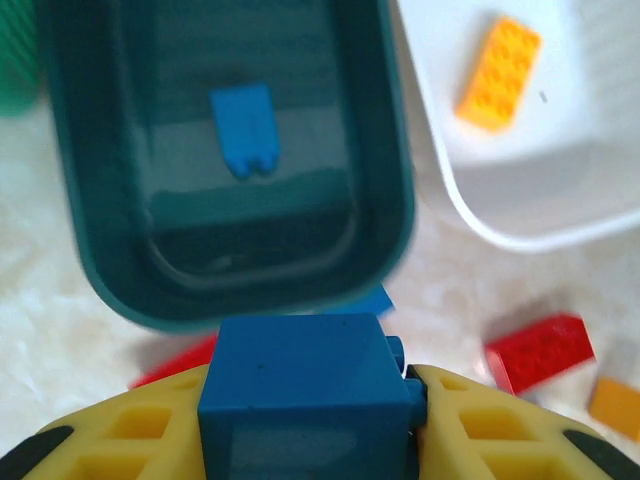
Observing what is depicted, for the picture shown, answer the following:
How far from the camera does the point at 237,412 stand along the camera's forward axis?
66 mm

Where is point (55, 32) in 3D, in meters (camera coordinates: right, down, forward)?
(-0.120, -0.098, 0.181)

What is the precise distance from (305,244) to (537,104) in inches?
7.51

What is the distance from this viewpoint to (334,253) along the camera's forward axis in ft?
0.833

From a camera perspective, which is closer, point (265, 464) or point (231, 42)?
point (265, 464)

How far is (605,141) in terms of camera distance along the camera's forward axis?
0.270m

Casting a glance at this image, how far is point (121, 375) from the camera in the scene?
0.805ft

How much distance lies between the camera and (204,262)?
0.247 meters

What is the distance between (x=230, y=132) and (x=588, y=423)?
0.321m

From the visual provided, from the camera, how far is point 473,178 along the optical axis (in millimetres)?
268

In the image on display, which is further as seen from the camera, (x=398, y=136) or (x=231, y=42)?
(x=231, y=42)

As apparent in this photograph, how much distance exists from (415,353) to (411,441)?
20.9cm

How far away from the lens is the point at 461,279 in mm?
272

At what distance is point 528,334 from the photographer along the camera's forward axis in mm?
262

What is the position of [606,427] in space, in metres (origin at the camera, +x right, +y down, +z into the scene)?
(0.216, 0.136, 0.287)

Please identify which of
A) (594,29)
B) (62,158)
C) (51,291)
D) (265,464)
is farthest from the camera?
(594,29)

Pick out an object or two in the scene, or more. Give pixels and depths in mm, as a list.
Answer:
- blue lego (299,375): 73 mm

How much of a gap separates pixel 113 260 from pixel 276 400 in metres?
0.162
